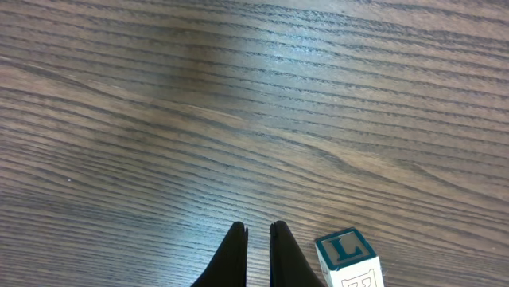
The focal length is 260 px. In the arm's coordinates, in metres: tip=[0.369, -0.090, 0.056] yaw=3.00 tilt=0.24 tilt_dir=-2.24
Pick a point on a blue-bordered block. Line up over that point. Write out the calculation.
Blue-bordered block: pixel (347, 254)
Where the gripper would land: (241, 174)
Gap right in the picture: about 0.062 m
Gap up in the picture: about -0.047 m
Picture right, in the arm's axes = (cos(yaw), sin(yaw)) = (cos(3.00), sin(3.00)) = (-0.990, 0.141)
Picture up, in the arm's axes = (-sin(yaw), cos(yaw)) = (-0.141, -0.990)
Move = gap right * picture right + gap up * picture up = 0.062 * (-0.990, 0.141) + (-0.047) * (-0.141, -0.990) = (-0.055, 0.055) m
Goal = tip + move = (0.369, -0.090) + (-0.055, 0.055) = (0.314, -0.035) m
Length of the move = sqrt((-0.055)^2 + 0.055^2) = 0.078 m
Already lined up (within 0.02 m)? 0.078 >= 0.02, so no
